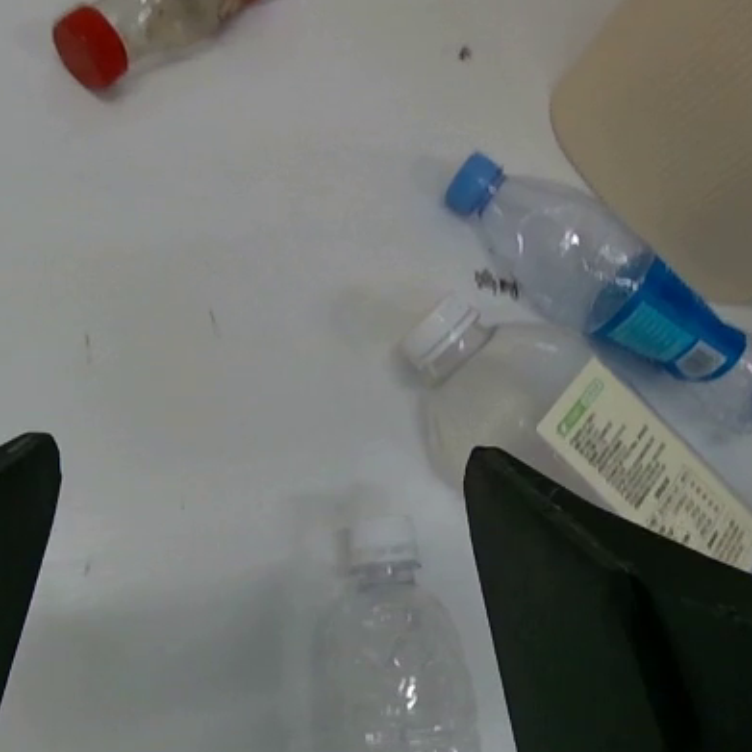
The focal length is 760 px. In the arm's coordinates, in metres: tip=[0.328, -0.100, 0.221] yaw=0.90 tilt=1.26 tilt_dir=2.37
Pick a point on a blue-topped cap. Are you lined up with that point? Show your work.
Blue-topped cap: at (474, 183)
Spot straight below the gripper: (139, 568)
Gap right in the image ~ 0.166 m
Gap up in the image ~ 0.215 m
Image right, in the arm's axes = (cos(yaw), sin(yaw)) = (cos(0.90), sin(0.90)) = (0.622, 0.783)
Image up, in the arm's axes = (-sin(yaw), cos(yaw)) = (-0.783, 0.622)
Move = gap right * image right + gap up * image up = 0.166 * (0.622, 0.783) + 0.215 * (-0.783, 0.622) = (-0.065, 0.264) m
New position = tip + move = (0.328, -0.100) + (-0.065, 0.264) = (0.263, 0.164) m
Length of the move = sqrt((-0.065)**2 + 0.264**2) = 0.272 m
Lined up (within 0.02 m)? 0.272 >= 0.02, so no
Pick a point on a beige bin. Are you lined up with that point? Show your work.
Beige bin: at (731, 110)
Spot straight below the gripper: (139, 568)
Gap right in the image ~ 0.282 m
Gap up in the image ~ 0.238 m
Image right, in the arm's axes = (cos(yaw), sin(yaw)) = (cos(0.90), sin(0.90)) = (0.622, 0.783)
Image up, in the arm's axes = (-sin(yaw), cos(yaw)) = (-0.783, 0.622)
Move = gap right * image right + gap up * image up = 0.282 * (0.622, 0.783) + 0.238 * (-0.783, 0.622) = (-0.011, 0.369) m
New position = tip + move = (0.328, -0.100) + (-0.011, 0.369) = (0.317, 0.269) m
Length of the move = sqrt((-0.011)**2 + 0.369**2) = 0.369 m
Lined up (within 0.02 m)? 0.369 >= 0.02, so no
